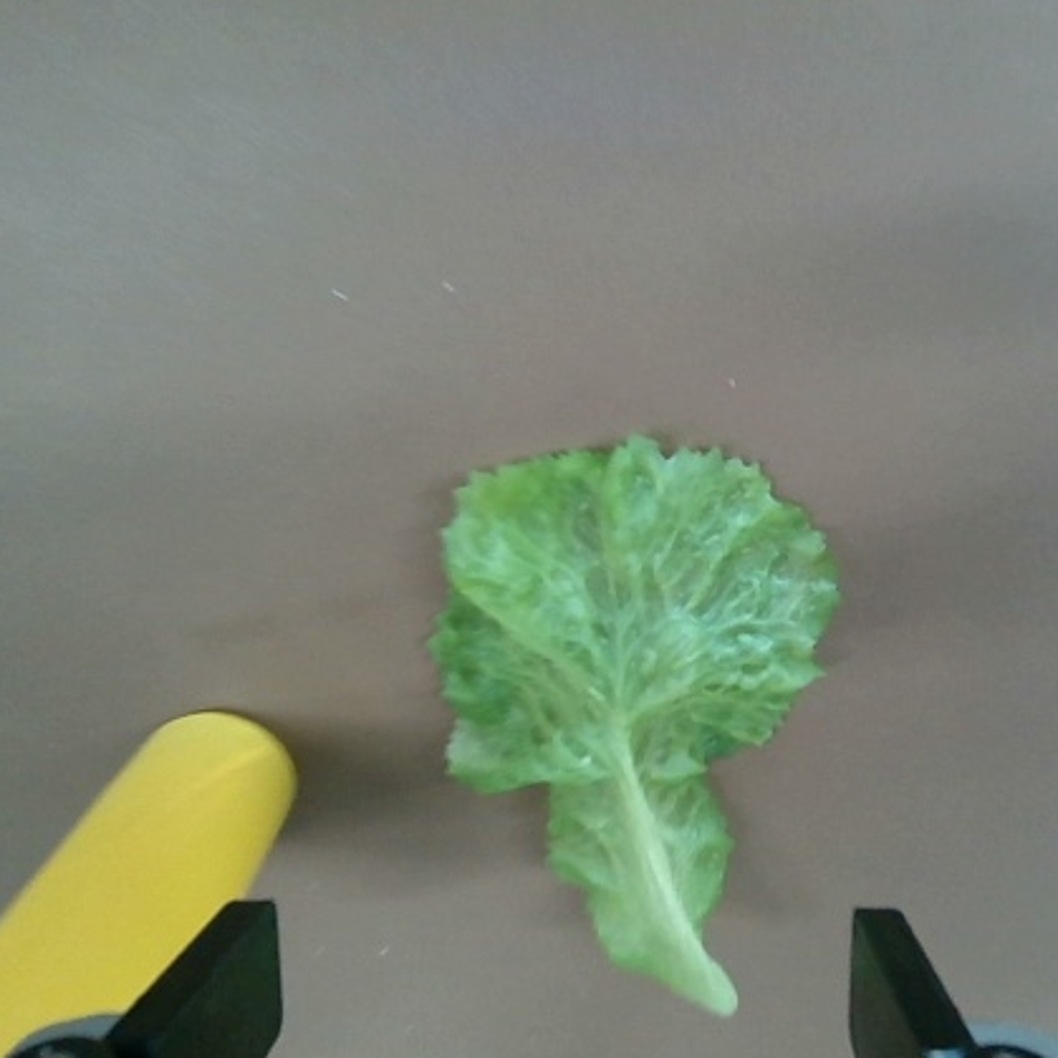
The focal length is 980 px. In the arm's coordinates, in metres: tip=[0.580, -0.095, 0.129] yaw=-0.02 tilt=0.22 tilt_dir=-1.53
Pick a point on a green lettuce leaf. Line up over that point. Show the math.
Green lettuce leaf: at (640, 607)
Going straight down, the gripper lands at: (587, 652)
Offset right in the image ≈ 0.015 m
Offset up in the image ≈ 0.011 m
Image right, in the arm's axes = (cos(yaw), sin(yaw)) = (cos(-0.02), sin(-0.02)) = (1.000, -0.020)
Image up, in the arm's axes = (-sin(yaw), cos(yaw)) = (0.020, 1.000)
Move = offset right × image right + offset up × image up = 0.015 × (1.000, -0.020) + 0.011 × (0.020, 1.000) = (0.015, 0.011) m
Target = tip + move = (0.580, -0.095) + (0.015, 0.011) = (0.595, -0.084) m
Length of the move = √(0.015² + 0.011²) = 0.019 m
Lined up before the move (within 0.02 m)? 0.019 < 0.02, so yes
